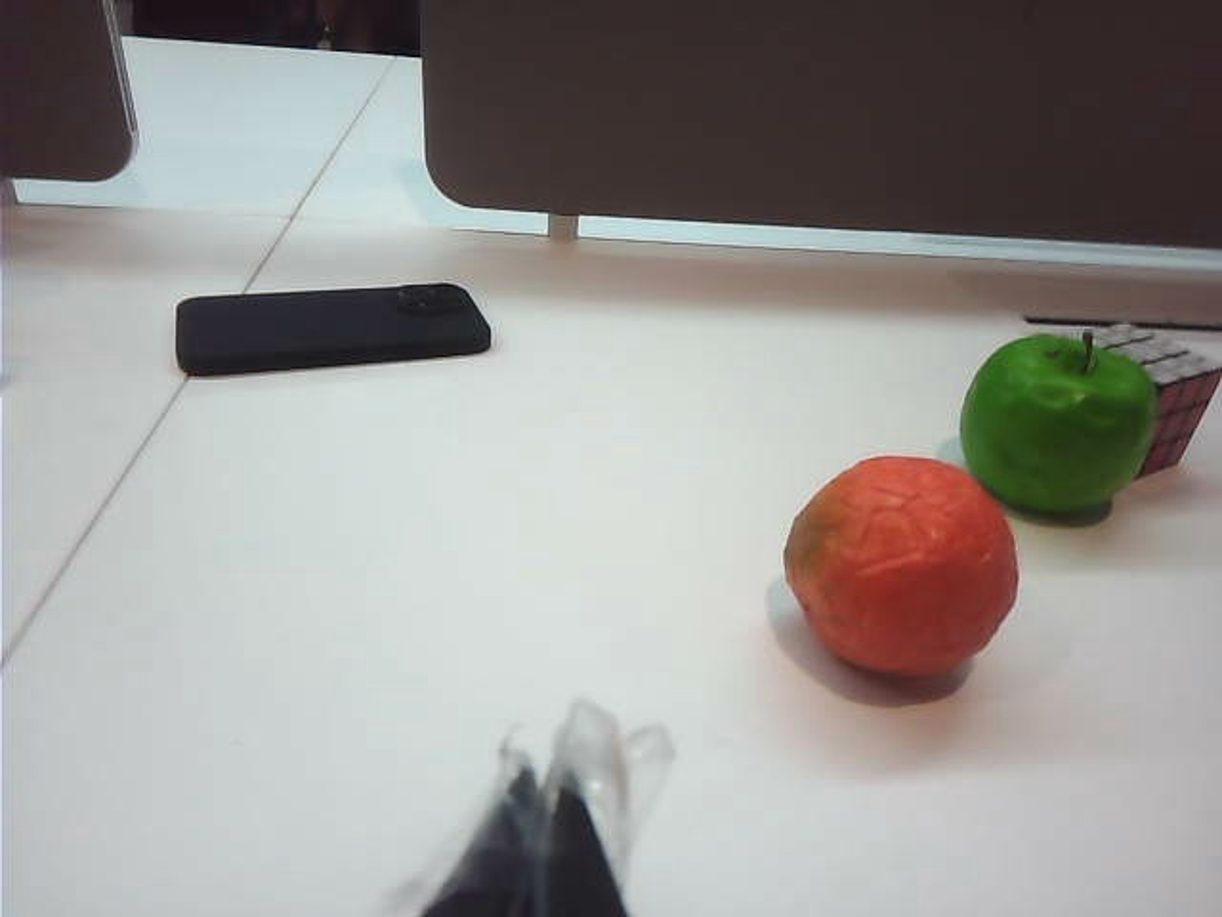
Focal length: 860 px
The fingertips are 13.9 centimeters off the work surface.
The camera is 22.3 centimeters above the work surface.
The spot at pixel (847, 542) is 5.6 centimeters above the work surface.
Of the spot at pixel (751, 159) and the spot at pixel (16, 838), the spot at pixel (751, 159) is higher.
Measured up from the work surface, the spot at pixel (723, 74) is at 12.7 centimeters.
